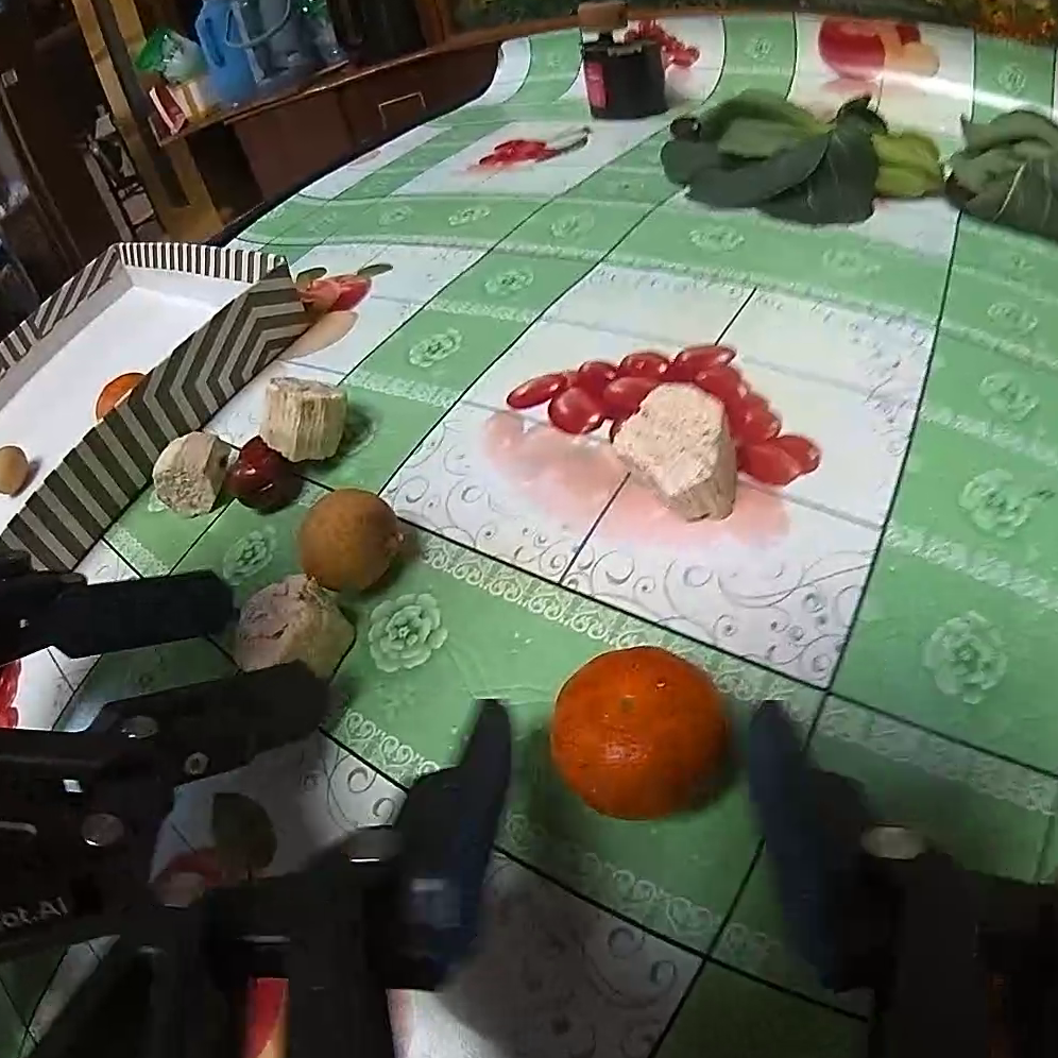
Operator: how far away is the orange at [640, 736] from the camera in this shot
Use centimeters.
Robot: 10.9 centimeters.
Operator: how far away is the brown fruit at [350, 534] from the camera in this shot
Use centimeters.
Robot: 15.4 centimeters.
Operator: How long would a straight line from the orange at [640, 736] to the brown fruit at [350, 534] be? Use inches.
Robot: 3.6 inches.
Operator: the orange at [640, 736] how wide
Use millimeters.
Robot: 32 millimeters.
